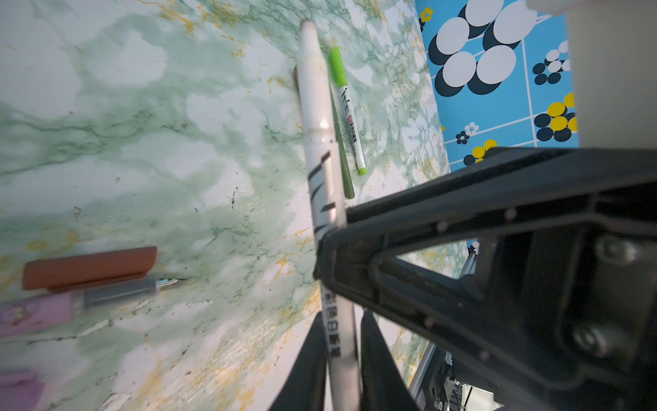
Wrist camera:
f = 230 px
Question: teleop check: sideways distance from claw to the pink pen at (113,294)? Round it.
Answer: left: 11 centimeters

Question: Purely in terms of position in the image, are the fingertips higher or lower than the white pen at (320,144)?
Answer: lower

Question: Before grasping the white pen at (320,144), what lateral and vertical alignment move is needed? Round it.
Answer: left: 1 centimeter; up: 7 centimeters

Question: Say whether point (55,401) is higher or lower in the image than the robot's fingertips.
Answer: lower

